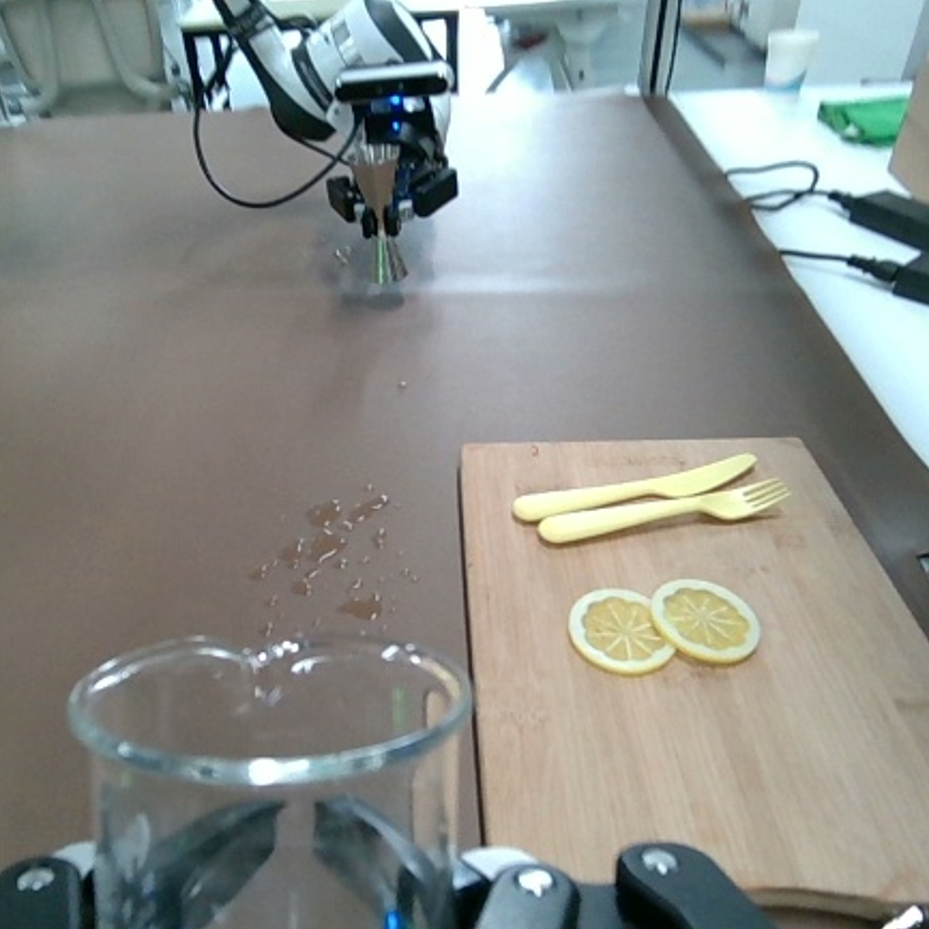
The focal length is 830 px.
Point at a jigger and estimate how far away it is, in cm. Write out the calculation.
Position in the image: (376, 166)
Edge pixels: (375, 143), (385, 285)
Size in pixels = √((385 − 375)² + (285 − 143)²) = 142 px
True size ≈ 13.6 cm
Distance from the camera = focal length × true size / size in pixels = 830 × 13.6 / 142 = 79.5 cm
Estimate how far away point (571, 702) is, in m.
0.418
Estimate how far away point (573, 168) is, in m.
1.110
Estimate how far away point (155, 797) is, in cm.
10.9
